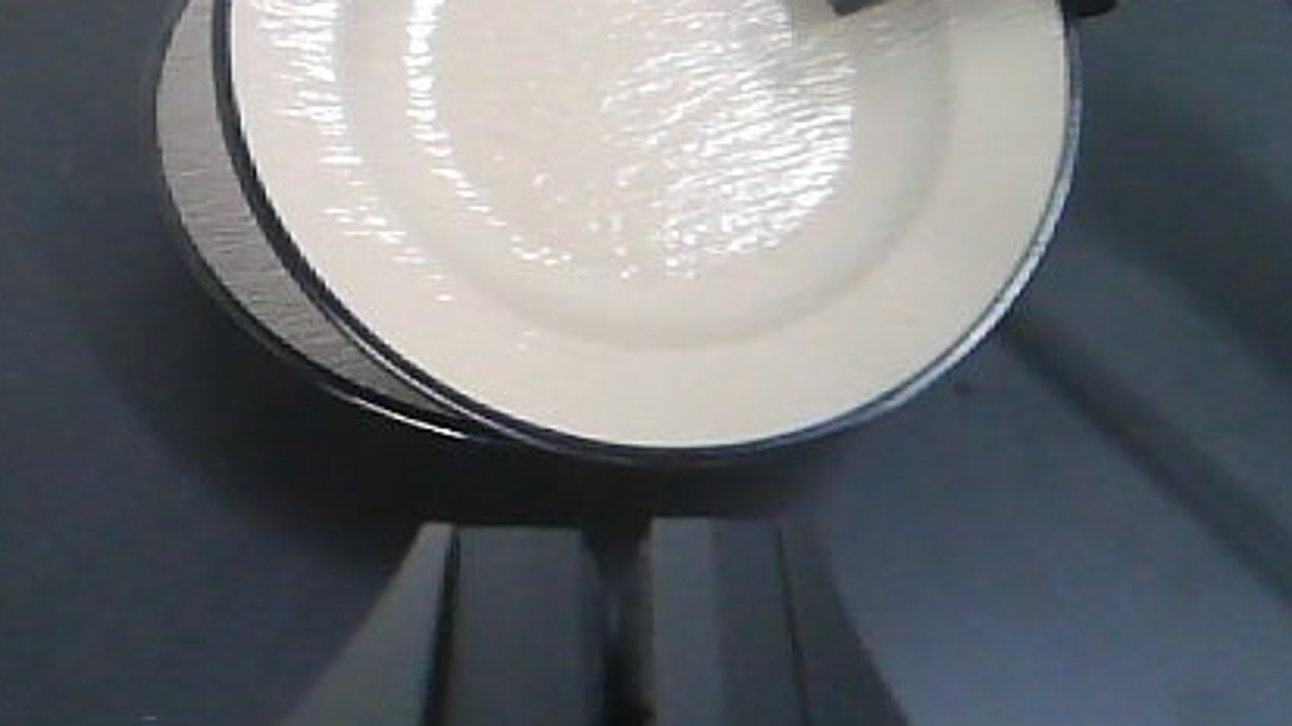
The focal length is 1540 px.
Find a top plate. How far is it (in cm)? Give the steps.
Pixel: (570, 148)
Edges: (223, 67), (1071, 67)
Span in pixels = 1071 - 223 = 848 px
True span ~ 21.5 cm
Distance = focal length * true span / span in pixels = 1540 * 21.5 / 848 = 39.0 cm
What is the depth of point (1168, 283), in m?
0.51
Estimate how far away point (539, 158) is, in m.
0.40
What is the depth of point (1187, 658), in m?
0.43
